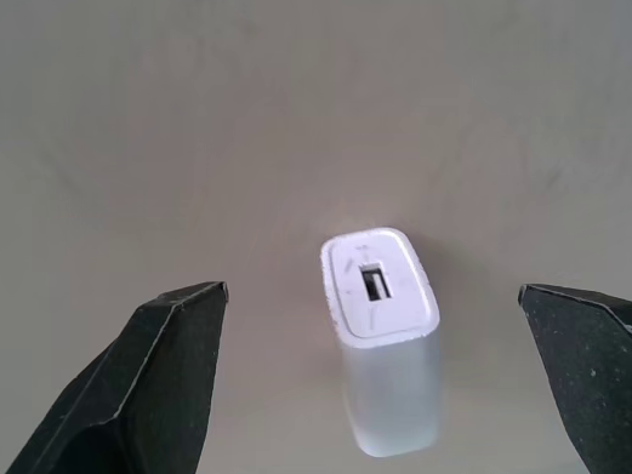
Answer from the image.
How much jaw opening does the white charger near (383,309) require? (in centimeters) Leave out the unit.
1.9
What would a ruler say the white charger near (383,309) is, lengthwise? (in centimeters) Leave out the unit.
5.1
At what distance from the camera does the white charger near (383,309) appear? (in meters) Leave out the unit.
0.102
